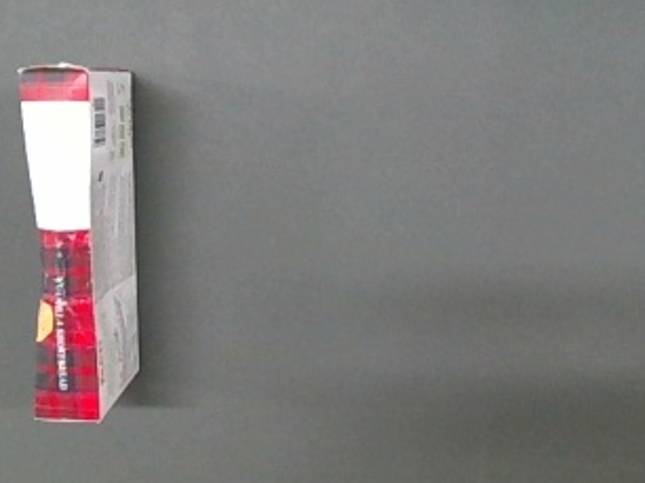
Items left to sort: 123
**Question:** Give the depth of the spot at <87, 334> relative to the camera. Use centimeters.
**Answer:** 45.6 cm from the camera.

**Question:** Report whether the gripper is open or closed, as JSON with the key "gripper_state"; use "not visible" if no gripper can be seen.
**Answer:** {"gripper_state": "not visible"}

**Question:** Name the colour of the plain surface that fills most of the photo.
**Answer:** Dark grey

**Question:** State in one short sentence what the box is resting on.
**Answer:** The box is on a plain grey surface.

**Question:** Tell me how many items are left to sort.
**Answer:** 123 items

